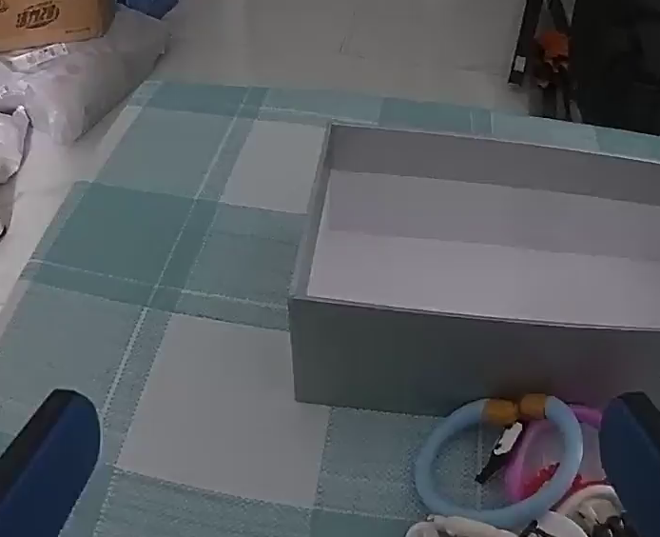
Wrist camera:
Q1. From this vantage point, how far off is point (285, 518)? Round it. Write numbers in words.
A1. Seven inches.

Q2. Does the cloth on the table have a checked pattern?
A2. Yes, it does.

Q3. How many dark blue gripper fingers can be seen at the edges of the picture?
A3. There are two gripper fingers in view.

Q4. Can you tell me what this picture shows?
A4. An open, empty grey box sits on a table covered with a green and white checked cloth, with colourful rings and small trinkets in front of it and a gripper's dark blue fingers at the edges.

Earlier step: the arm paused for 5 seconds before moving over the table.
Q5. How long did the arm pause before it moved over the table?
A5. It paused for 5 seconds.

Q6. Need the camera-distance difference: the box at (524, 241) minus the worktop at (177, 488). Round it. Write numbers in words.
A6. Three inches.

